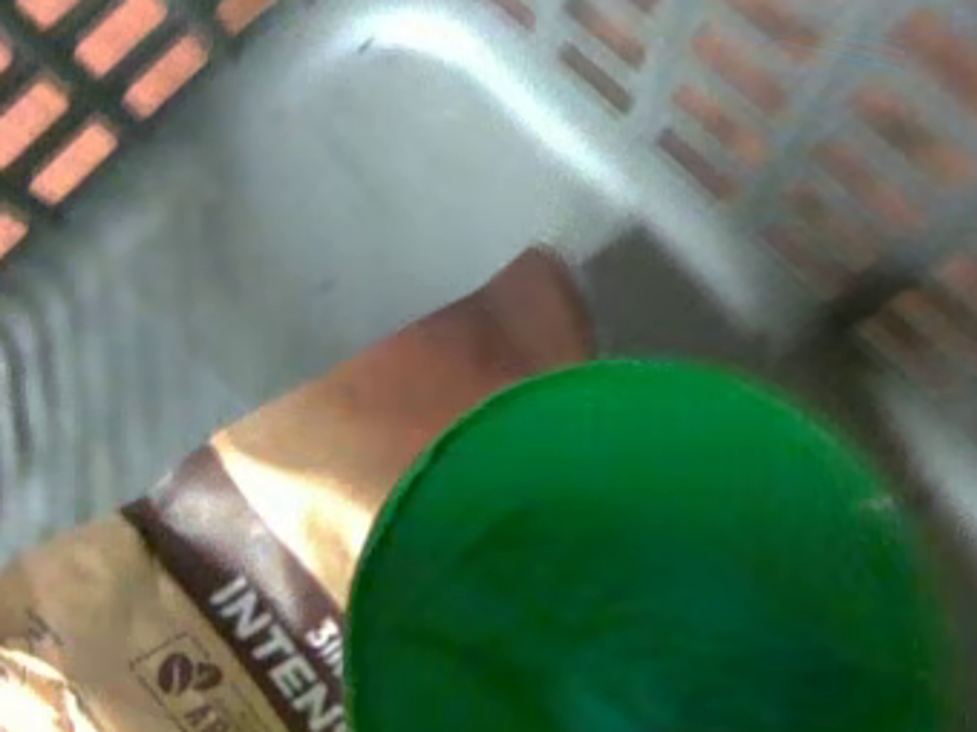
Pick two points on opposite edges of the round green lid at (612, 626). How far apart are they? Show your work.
Real size: about 6.7 cm
Opposite edges: (350, 626), (935, 626)
Size in pixels = 935 - 350 = 585 px
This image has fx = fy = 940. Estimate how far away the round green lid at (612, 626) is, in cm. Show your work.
Depth = focal length * real size / size in pixels = 940 * 6.7 / 585 = 10.8 cm
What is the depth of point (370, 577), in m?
0.108
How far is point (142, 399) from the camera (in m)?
0.279
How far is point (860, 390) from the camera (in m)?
0.260
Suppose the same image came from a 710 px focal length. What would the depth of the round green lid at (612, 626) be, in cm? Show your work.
Depth = focal length * real size / size in pixels = 710 * 6.7 / 585 = 8.1 cm
